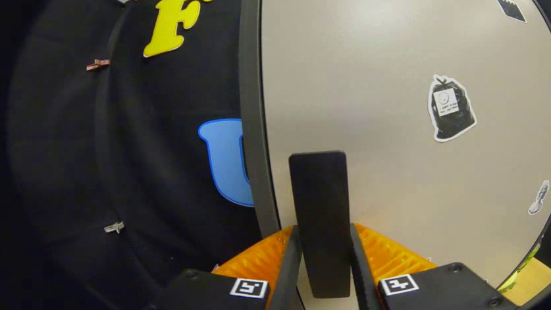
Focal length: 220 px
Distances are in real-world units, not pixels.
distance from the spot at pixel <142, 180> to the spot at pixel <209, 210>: 0.27 m
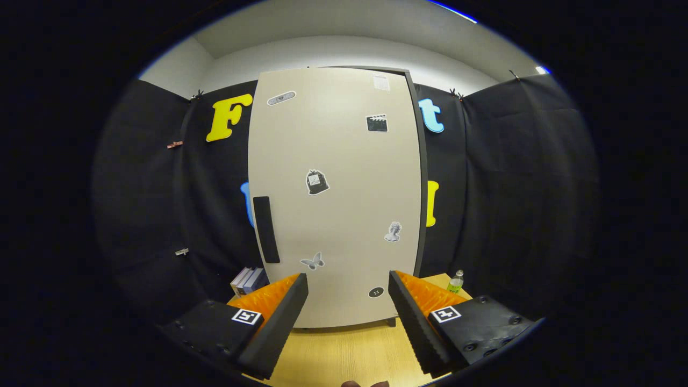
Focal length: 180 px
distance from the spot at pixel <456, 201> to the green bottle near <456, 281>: 0.63 m
